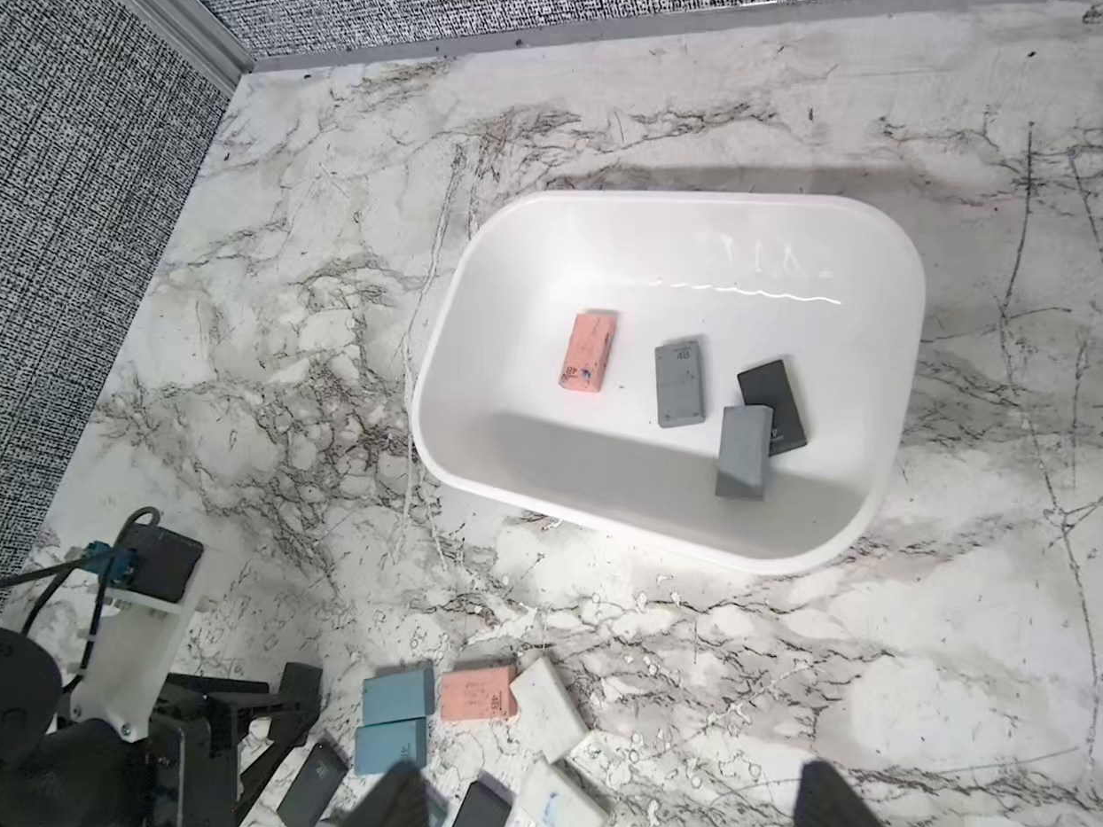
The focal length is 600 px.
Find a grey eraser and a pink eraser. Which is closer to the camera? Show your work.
Grey eraser: at (744, 441), depth: about 30.8 cm
Pink eraser: at (590, 338), depth: about 37.0 cm
Depths: 30.8 < 37.0
Answer: grey eraser
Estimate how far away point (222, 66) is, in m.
0.63
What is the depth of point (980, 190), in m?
0.32
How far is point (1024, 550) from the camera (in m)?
0.27
